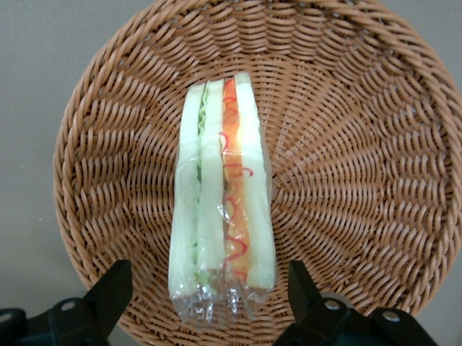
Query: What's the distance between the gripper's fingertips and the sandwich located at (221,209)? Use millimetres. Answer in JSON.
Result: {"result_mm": 43}
